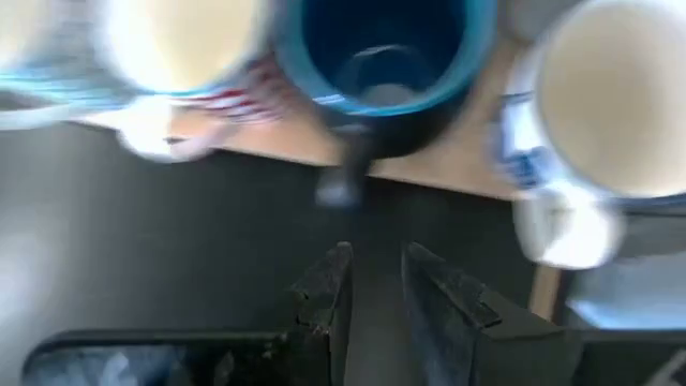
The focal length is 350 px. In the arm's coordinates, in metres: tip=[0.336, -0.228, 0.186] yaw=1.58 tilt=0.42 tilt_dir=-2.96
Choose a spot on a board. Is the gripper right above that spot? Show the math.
Board: at (461, 172)
Going straight down, the gripper lands at: (375, 235)
Offset right in the picture ≈ 0.058 m
Offset up in the picture ≈ 0.043 m
Picture right, in the arm's axes = (cos(yaw), sin(yaw)) = (cos(1.58), sin(1.58)) = (-0.009, 1.000)
Picture up, in the arm's axes = (-sin(yaw), cos(yaw)) = (-1.000, -0.009)
Move = offset right * picture right + offset up * picture up = 0.058 * (-0.009, 1.000) + 0.043 * (-1.000, -0.009) = (-0.044, 0.058) m
New position = tip + move = (0.336, -0.228) + (-0.044, 0.058) = (0.292, -0.170) m
Length of the move = sqrt((-0.044)^2 + 0.058^2) = 0.073 m
Lined up (within 0.02 m)? 0.073 >= 0.02, so no
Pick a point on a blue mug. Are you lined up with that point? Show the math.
Blue mug: at (375, 43)
Going straight down, the gripper lands at: (375, 235)
Offset right in the picture ≈ 0.001 m
Offset up in the picture ≈ 0.129 m
Picture right, in the arm's axes = (cos(yaw), sin(yaw)) = (cos(1.58), sin(1.58)) = (-0.009, 1.000)
Picture up, in the arm's axes = (-sin(yaw), cos(yaw)) = (-1.000, -0.009)
Move = offset right * picture right + offset up * picture up = 0.001 * (-0.009, 1.000) + 0.129 * (-1.000, -0.009) = (-0.129, 0.000) m
New position = tip + move = (0.336, -0.228) + (-0.129, 0.000) = (0.207, -0.228) m
Length of the move = sqrt((-0.129)^2 + 0.000^2) = 0.129 m
Lined up (within 0.02 m)? 0.129 >= 0.02, so no
